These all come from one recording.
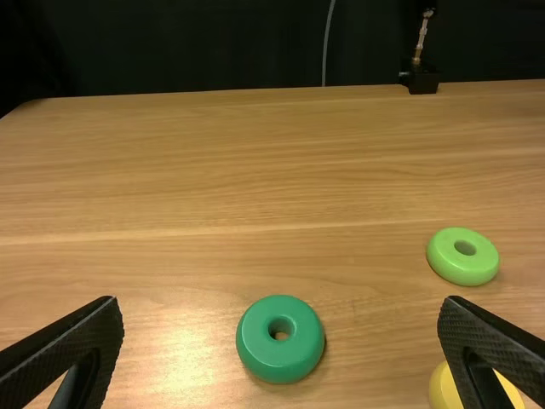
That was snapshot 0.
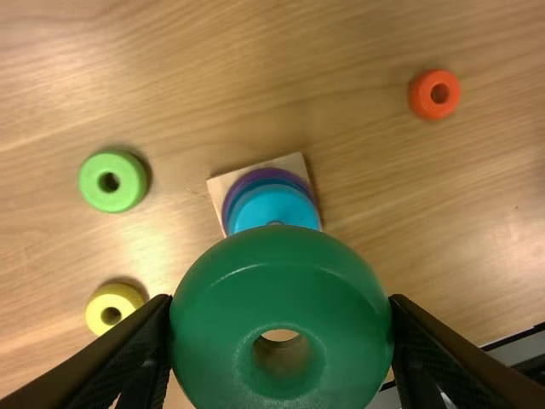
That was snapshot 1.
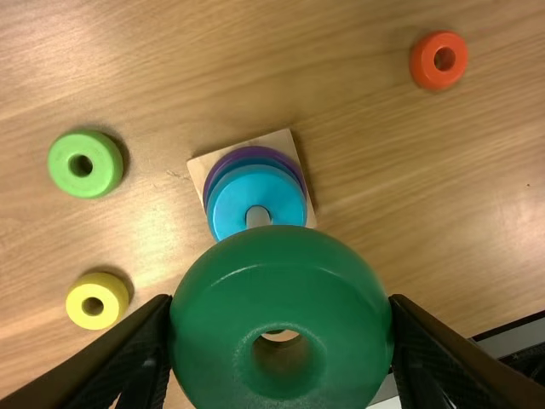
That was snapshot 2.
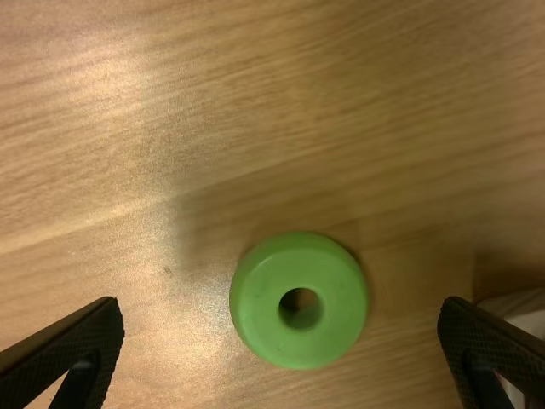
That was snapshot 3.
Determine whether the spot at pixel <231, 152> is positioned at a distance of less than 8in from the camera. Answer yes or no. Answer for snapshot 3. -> Yes.
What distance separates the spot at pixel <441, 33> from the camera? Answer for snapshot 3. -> 5.0in.
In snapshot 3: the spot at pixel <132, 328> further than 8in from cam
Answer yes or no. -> No.
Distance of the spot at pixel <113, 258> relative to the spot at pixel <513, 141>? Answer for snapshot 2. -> 14.4in.
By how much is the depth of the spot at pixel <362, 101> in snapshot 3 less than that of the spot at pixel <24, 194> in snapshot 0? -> 9.2in.
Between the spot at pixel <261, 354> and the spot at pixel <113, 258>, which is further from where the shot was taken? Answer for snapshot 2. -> The spot at pixel <113, 258>.
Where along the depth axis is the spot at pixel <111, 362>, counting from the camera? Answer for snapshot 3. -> 3.0in.
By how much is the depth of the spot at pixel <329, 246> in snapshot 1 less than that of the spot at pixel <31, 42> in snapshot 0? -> 19.1in.
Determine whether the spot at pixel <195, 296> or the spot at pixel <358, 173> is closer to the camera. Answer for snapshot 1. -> The spot at pixel <195, 296>.
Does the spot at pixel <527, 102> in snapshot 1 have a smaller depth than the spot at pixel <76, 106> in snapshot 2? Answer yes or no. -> No.
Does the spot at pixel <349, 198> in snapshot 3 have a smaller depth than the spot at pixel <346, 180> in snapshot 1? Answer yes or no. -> Yes.
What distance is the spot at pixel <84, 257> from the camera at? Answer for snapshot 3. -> 5.3in.
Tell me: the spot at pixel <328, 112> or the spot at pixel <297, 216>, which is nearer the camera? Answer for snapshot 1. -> The spot at pixel <297, 216>.
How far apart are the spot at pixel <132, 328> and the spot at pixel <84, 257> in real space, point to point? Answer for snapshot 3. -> 1.4in.
